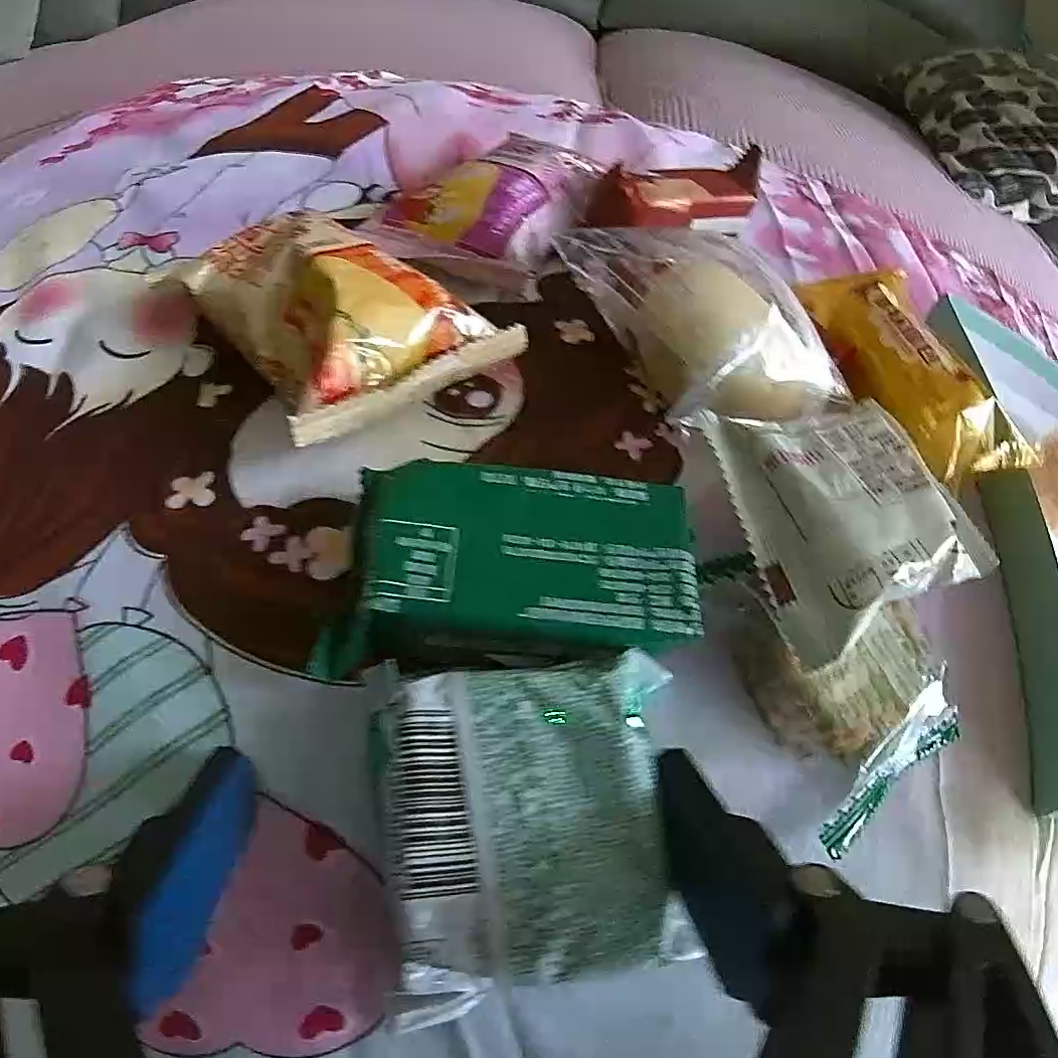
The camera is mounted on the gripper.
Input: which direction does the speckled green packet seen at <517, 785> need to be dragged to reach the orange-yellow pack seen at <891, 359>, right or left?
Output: right
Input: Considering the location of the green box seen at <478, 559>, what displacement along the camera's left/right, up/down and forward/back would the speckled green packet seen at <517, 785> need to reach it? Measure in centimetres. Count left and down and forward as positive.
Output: +0.6, -3.9, +2.1
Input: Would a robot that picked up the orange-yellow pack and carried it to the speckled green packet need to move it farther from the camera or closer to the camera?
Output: closer
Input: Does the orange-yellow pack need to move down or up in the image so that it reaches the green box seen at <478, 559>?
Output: down
